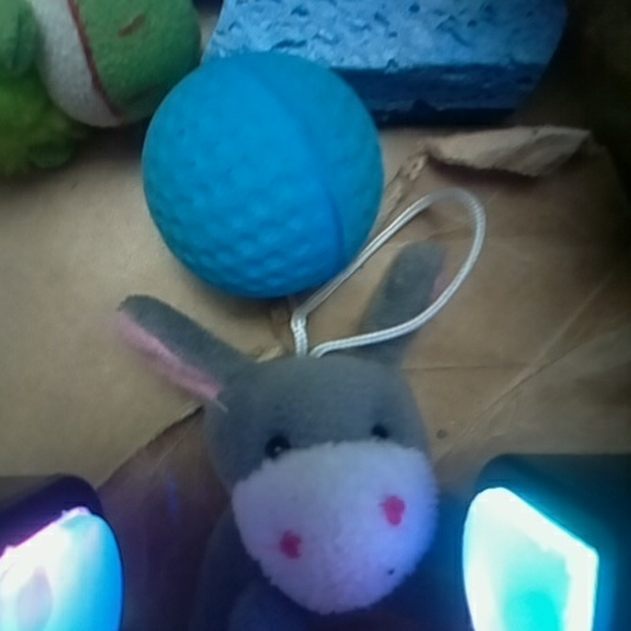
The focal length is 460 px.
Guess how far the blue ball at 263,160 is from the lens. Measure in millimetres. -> 61 millimetres.
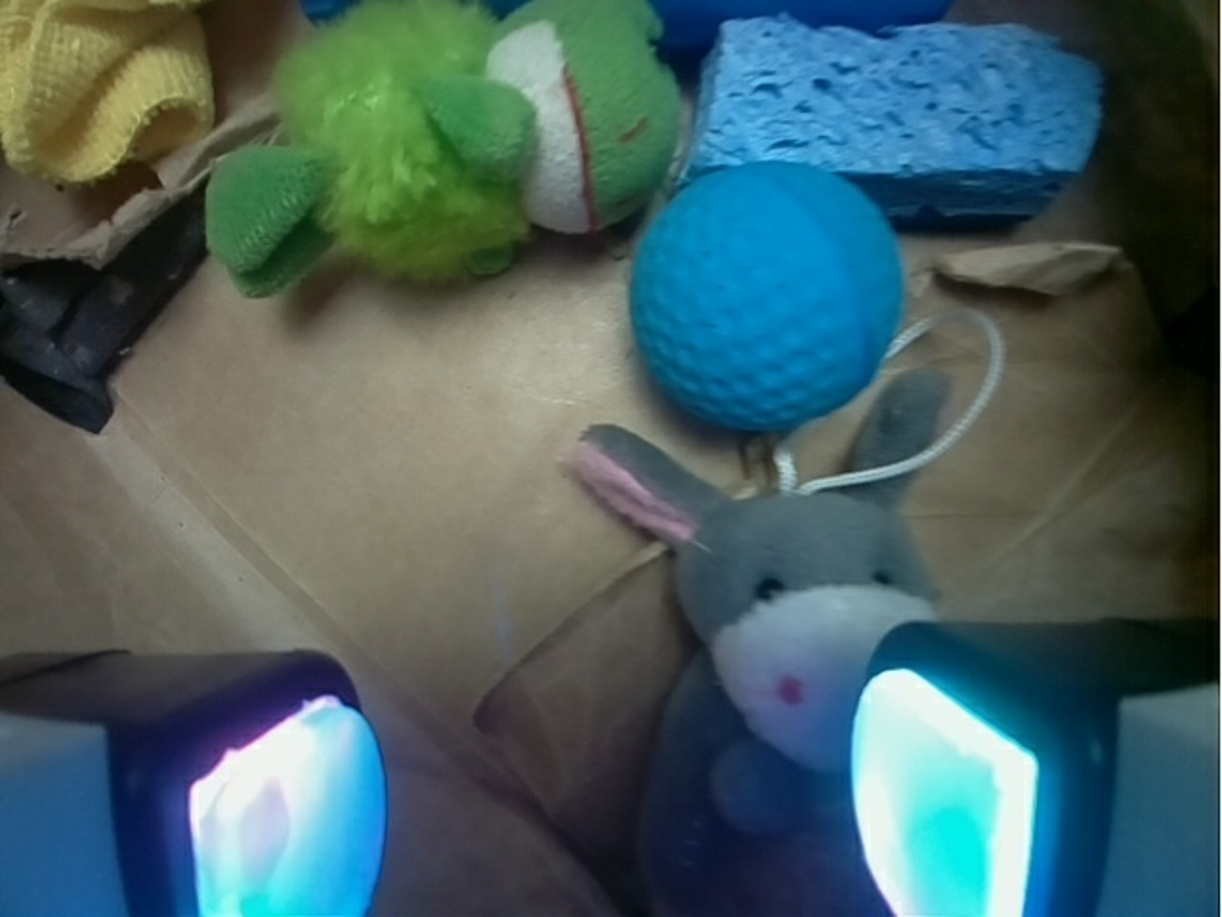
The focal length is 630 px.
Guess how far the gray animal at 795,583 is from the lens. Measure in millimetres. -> 88 millimetres.
